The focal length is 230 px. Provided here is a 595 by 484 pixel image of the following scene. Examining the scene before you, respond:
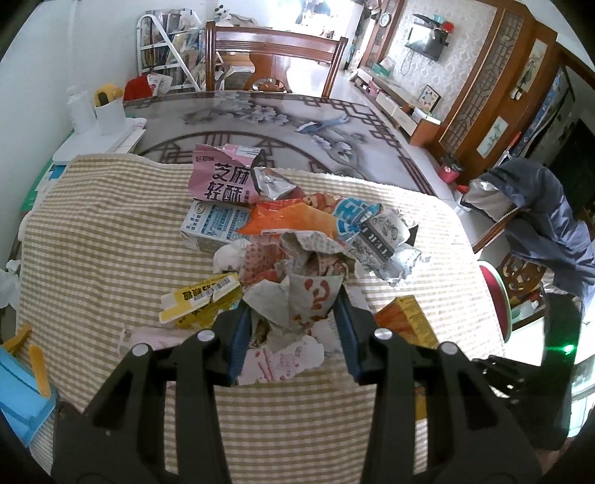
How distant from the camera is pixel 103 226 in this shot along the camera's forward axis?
0.218m

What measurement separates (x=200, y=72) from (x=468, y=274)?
1.377m

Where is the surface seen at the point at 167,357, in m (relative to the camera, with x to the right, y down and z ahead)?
(-0.048, 0.047, 0.067)

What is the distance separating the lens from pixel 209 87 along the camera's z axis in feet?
1.731

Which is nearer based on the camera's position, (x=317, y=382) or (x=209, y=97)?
(x=317, y=382)

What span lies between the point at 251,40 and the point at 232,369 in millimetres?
714

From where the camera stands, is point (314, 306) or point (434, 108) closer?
point (314, 306)

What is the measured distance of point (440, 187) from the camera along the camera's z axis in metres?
1.875

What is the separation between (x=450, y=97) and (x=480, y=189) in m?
2.202

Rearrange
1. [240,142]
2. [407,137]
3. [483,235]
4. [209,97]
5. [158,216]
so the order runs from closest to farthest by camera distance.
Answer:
[158,216] < [240,142] < [209,97] < [483,235] < [407,137]

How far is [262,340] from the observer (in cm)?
11.1

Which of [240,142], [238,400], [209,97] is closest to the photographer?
[238,400]

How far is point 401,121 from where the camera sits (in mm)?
2299

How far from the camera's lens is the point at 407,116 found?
218.8cm

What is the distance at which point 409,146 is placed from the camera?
2.219 m

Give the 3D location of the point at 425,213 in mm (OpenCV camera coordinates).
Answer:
(243, -38, 378)

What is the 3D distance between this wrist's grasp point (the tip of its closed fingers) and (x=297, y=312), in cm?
2.5

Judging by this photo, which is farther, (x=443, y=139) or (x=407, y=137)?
(x=407, y=137)

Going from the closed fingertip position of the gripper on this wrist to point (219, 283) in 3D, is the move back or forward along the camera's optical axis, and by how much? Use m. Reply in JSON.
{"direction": "forward", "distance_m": 0.065}

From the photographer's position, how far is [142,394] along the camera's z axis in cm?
4.4

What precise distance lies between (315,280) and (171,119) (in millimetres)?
497

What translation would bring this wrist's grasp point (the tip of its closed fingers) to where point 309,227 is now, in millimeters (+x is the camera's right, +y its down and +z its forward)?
(13, -41, 80)

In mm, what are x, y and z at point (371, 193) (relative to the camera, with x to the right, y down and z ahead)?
(129, -69, 372)

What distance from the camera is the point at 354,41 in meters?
3.286

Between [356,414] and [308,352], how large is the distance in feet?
0.356

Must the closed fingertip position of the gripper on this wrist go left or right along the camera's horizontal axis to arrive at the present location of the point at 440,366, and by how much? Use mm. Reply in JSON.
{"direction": "right", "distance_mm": 49}

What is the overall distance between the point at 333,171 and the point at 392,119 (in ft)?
9.041
